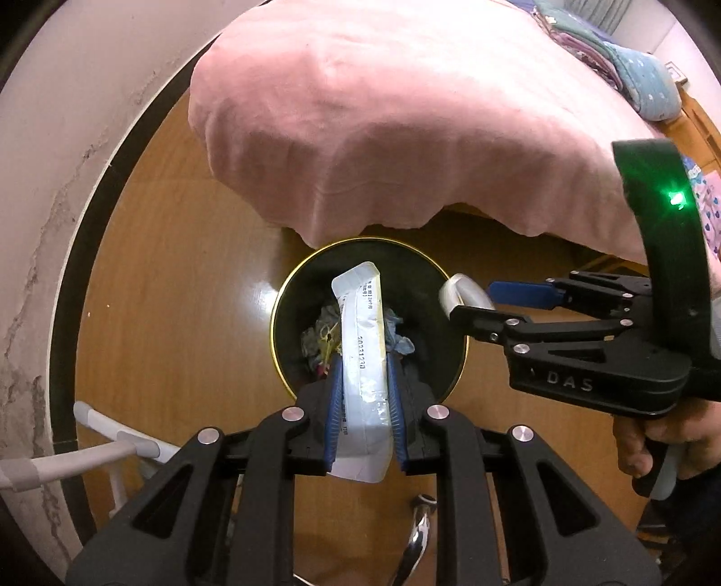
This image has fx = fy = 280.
Prompt: At which pixel can you see the wooden floor, and how far away, in mm? Answer skip if you can't see it.
Response: <180, 280>, 526 mm

Prompt: For the log: distance between the spot at <255, 225> and the spot at <284, 225>? Tell me briefly.
Response: I get 227 mm.

Prompt: Find the single white sachet. Give the pixel, then the depth in mm. Answer skip if you can't see it.
Response: <360, 360>, 127 mm

Prompt: Please tell me the depth of the pink bed cover seen at <405, 112> as seen from the camera. Tell me briefly. Answer skip if you can't see it.
Response: Roughly 209 mm from the viewpoint.

Prompt: Of the two, the spot at <312, 206> and the spot at <175, 433>, which one is farther back? Tell me briefly.
Response: My answer is the spot at <175, 433>.

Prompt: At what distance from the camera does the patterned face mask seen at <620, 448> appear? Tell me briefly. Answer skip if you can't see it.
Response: skip

